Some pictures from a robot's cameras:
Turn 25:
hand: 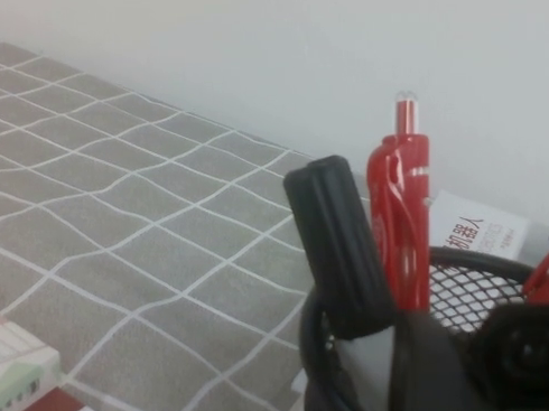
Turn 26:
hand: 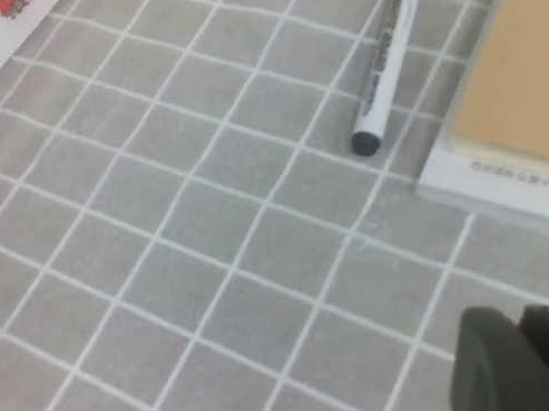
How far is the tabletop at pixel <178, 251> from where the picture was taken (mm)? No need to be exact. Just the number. 346
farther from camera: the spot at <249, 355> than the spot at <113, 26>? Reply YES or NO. NO
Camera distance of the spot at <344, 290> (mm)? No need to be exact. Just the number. 320
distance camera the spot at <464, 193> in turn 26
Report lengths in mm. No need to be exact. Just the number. 322
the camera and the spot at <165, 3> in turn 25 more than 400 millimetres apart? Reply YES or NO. YES
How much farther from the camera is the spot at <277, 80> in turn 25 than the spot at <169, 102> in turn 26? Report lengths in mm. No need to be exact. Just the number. 100
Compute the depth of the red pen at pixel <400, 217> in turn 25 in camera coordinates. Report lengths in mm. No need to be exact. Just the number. 164
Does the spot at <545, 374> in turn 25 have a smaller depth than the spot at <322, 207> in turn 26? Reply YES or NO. YES
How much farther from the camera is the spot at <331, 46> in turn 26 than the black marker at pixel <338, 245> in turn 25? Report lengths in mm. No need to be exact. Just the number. 250
